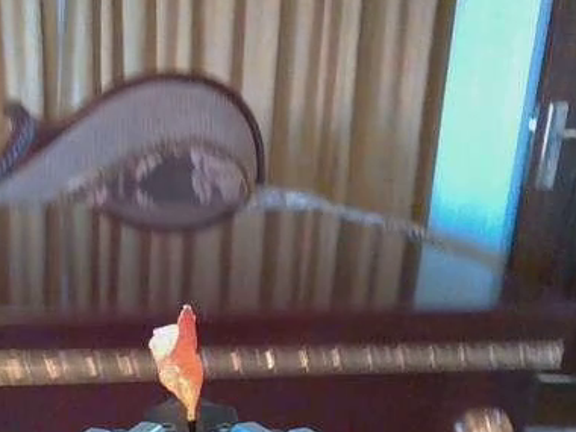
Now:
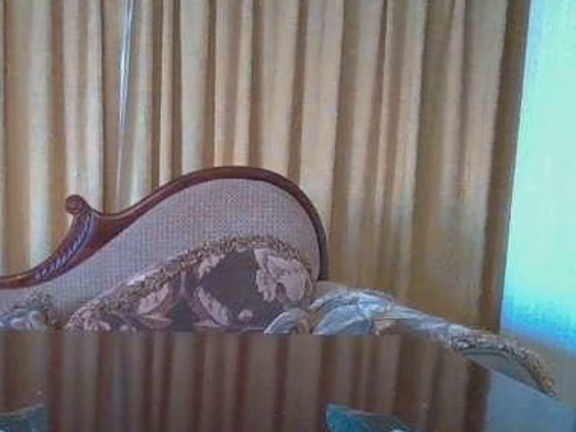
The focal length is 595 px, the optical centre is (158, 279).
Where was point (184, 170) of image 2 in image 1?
[125, 76]
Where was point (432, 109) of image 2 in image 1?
[373, 16]
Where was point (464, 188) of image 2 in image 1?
[401, 97]
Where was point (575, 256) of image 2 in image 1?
[494, 158]
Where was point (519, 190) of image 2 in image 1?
[449, 96]
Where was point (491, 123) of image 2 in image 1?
[429, 31]
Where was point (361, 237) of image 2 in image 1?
[302, 146]
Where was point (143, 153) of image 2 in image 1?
[84, 60]
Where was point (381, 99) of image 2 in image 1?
[323, 5]
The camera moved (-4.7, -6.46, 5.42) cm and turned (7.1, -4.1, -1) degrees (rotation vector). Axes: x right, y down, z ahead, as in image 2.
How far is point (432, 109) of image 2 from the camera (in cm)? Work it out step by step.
In image 1: (373, 16)
Lens distortion: small
Without the rotation = (373, 16) rotated by (-7.1, 4.1, 1) degrees = (415, 98)
Disparity in x = 415 - 432 = -17 px
Pixels from centre = 415 - 158 = 257 px
Depth = (focal length * move right - pixels from centre * move ahead) / disparity = (595 * (-4.7) - 257 * 5.42) / (-17) = (-2796.5 - 1392.94) / (-17) = -4189.44 / (-17) = 246.4 cm
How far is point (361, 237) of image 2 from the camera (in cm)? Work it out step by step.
In image 1: (302, 146)
Lens distortion: small
Without the rotation = (302, 146) rotated by (-7.1, 4.1, 1) degrees = (346, 223)
Disparity in x = 346 - 361 = -15 px
Pixels from centre = 346 - 158 = 188 px
Depth = (focal length * move right - pixels from centre * move ahead) / disparity = (595 * (-4.7) - 188 * 5.42) / (-15) = (-2796.5 - 1018.96) / (-15) = -3815.46 / (-15) = 254.4 cm
